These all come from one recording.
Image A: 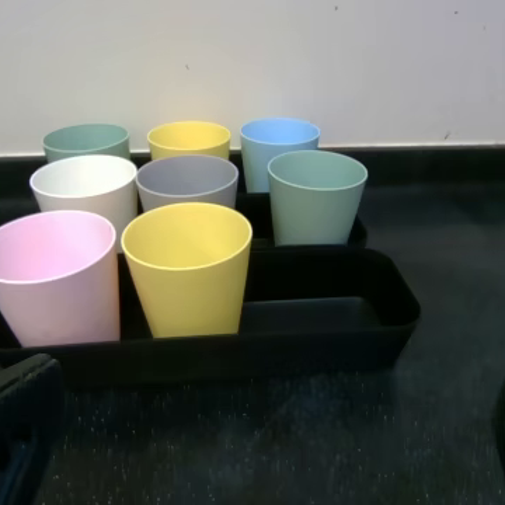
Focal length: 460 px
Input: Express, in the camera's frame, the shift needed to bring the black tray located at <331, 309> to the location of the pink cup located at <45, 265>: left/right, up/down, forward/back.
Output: left by 18.7 centimeters, up by 3.4 centimeters, back by 5.7 centimeters
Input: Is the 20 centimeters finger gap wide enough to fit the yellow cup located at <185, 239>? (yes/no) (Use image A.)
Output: yes
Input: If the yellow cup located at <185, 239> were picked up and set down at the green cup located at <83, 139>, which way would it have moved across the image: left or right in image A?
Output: left
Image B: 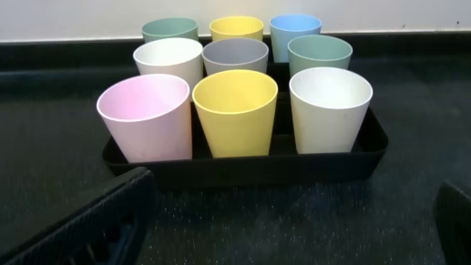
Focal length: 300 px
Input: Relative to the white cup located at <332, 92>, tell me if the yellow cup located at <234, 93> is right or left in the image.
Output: left
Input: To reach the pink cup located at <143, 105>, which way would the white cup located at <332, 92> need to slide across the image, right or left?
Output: left
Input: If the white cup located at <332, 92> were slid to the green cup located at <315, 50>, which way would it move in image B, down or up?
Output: up
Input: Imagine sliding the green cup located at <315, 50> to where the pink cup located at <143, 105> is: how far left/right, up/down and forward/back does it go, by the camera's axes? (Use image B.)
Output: left by 17.4 centimeters, down by 6.6 centimeters, back by 8.3 centimeters
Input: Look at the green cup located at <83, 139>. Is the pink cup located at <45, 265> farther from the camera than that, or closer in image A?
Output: closer
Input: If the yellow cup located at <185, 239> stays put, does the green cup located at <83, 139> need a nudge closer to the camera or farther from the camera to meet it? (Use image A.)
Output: closer
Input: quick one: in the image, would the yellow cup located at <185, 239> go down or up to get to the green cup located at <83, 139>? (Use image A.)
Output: up
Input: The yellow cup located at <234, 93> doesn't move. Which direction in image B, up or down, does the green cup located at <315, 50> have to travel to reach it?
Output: down
